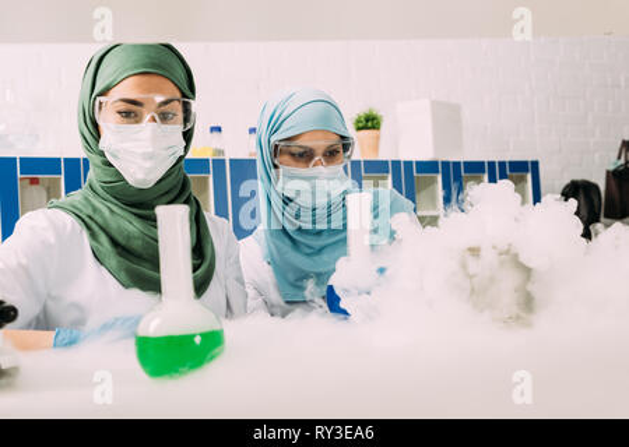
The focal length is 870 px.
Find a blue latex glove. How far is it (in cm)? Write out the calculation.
Position in the image: (102, 330)
Opposite edges: (53, 341), (139, 323)
Size in pixels = √((139 − 53)² + (341 − 323)²) = 88 px
Real size ≈ 14.0 cm
Depth = focal length × real size ÷ size in pixels = 870 × 14.0 ÷ 88 = 138.4 cm
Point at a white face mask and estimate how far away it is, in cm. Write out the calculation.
Position in the image: (141, 150)
Opposite edges: (99, 147), (183, 151)
Size in pixels = √((183 − 99)² + (151 − 147)²) = 84 px
Real size ≈ 14.5 cm
Depth = focal length × real size ÷ size in pixels = 870 × 14.5 ÷ 84 = 150.2 cm
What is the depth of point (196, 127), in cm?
159.7
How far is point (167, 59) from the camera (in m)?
1.493
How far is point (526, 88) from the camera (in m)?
1.663
